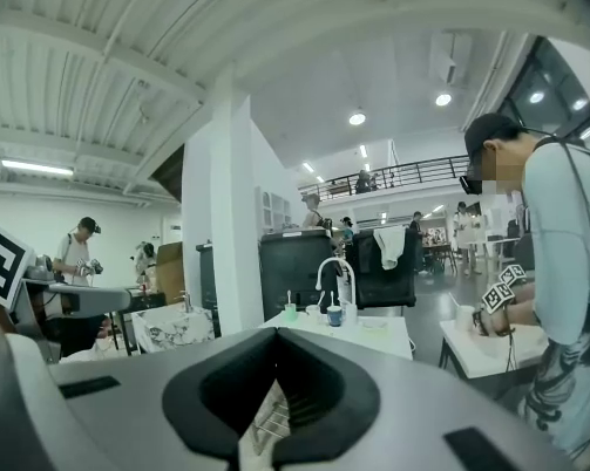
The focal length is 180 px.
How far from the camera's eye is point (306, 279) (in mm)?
1234

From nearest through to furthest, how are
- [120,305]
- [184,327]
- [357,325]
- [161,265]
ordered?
[120,305]
[357,325]
[184,327]
[161,265]

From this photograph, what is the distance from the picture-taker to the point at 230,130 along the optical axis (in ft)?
3.693

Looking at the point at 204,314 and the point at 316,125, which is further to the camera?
the point at 316,125

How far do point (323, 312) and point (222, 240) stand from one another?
0.858m

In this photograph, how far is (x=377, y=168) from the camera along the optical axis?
573.6 centimetres

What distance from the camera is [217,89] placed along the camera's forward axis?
4.086 feet

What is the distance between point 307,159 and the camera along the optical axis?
628.6 centimetres

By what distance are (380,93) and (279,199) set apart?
4.161 meters

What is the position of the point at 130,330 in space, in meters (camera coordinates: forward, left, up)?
(1.520, 2.054, -1.209)

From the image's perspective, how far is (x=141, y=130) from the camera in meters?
1.644

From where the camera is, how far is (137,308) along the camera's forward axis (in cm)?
125.4

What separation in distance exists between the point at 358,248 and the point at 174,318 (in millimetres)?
1562

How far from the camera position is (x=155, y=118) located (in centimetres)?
155.3

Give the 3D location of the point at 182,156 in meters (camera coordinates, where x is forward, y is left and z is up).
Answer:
(2.165, 1.607, 1.172)

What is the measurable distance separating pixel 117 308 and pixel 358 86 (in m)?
5.501

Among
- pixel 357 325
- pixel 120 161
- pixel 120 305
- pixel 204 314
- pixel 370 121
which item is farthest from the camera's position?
pixel 370 121

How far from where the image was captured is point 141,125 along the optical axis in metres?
1.570

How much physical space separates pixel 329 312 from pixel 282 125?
216.74 inches

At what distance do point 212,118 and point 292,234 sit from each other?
1.163 m

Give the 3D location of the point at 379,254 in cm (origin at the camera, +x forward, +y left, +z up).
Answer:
(129.4, -64.5, -14.3)

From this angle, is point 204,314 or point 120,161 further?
point 120,161

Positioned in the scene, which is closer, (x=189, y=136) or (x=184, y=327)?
(x=184, y=327)
